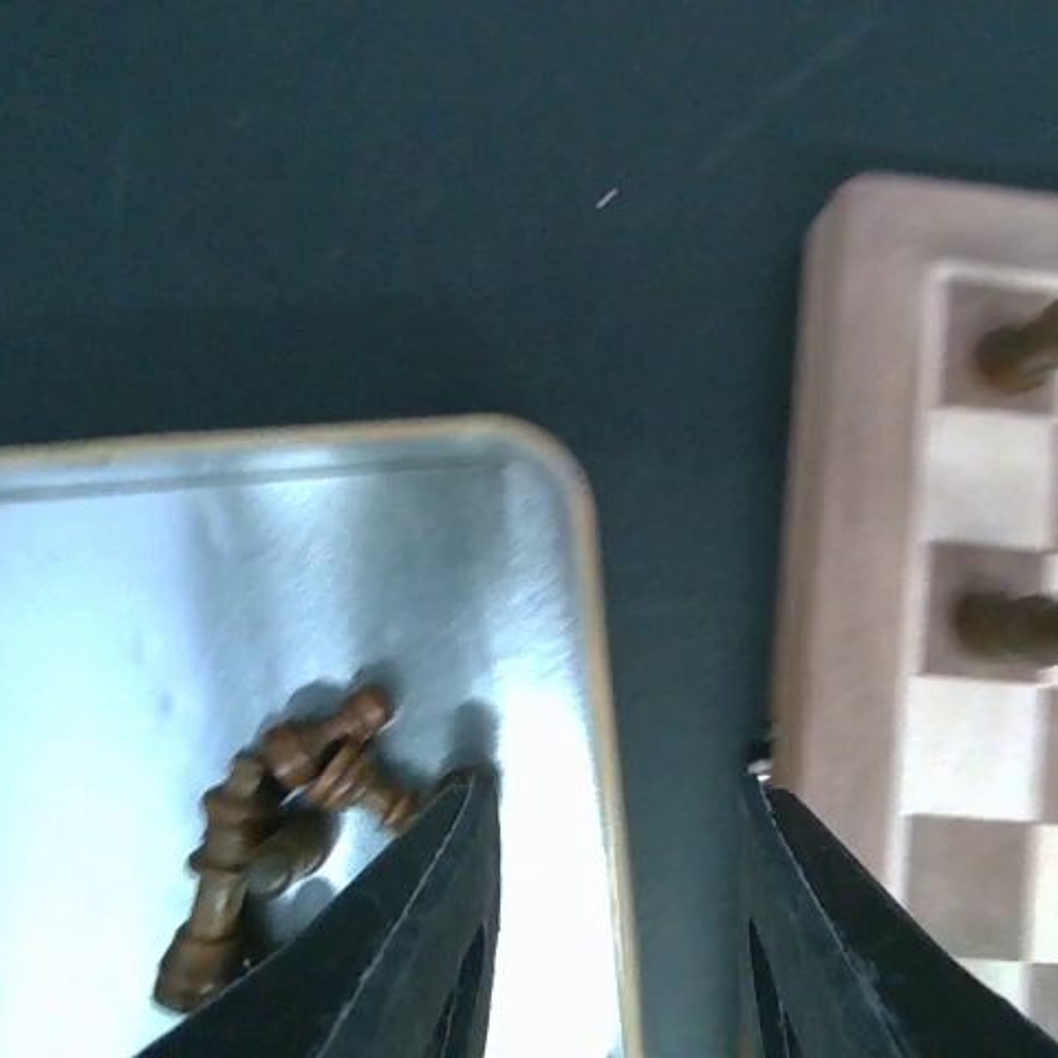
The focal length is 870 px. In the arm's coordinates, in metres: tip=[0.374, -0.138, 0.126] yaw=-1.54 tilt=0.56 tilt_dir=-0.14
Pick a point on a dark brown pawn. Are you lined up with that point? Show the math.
Dark brown pawn: at (1017, 358)
Going straight down, the gripper lands at: (577, 720)
Gap right in the image ≈ 0.094 m
Gap up in the image ≈ 0.080 m
Image right, in the arm's axes = (cos(yaw), sin(yaw)) = (cos(-1.54), sin(-1.54)) = (0.031, -1.000)
Image up, in the arm's axes = (-sin(yaw), cos(yaw)) = (1.000, 0.031)
Move = gap right × image right + gap up × image up = 0.094 × (0.031, -1.000) + 0.080 × (1.000, 0.031) = (0.083, -0.092) m
Goal = tip + move = (0.374, -0.138) + (0.083, -0.092) = (0.457, -0.230) m
Distance to move = √(0.083² + (-0.092)²) = 0.124 m
Lined up (within 0.02 m)? 0.124 ≥ 0.02, so no
